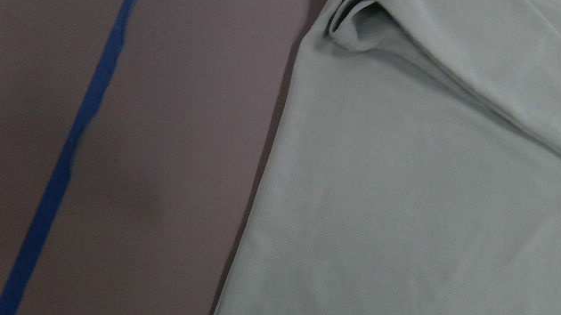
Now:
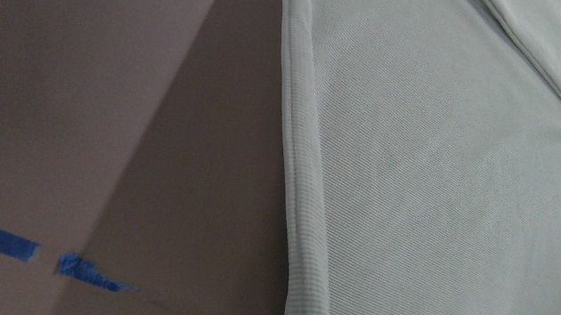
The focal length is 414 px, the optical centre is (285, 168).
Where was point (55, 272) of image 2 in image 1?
out of view
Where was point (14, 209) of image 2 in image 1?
out of view
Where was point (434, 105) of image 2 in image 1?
[460, 226]
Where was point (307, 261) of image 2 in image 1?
out of view
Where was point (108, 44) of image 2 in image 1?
[160, 284]
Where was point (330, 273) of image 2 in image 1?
out of view
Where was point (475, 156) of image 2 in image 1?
[506, 260]
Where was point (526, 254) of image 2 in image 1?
out of view
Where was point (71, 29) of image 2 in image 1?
[128, 283]
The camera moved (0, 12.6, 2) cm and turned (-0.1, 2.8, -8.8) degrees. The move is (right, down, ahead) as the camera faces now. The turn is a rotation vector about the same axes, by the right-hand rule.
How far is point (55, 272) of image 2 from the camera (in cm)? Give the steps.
Same point in image 1: out of view, so can't triangulate
Estimated depth ≈ 21.2 cm
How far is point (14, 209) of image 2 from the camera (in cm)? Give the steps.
Same point in image 1: out of view, so can't triangulate
Estimated depth ≈ 20.5 cm
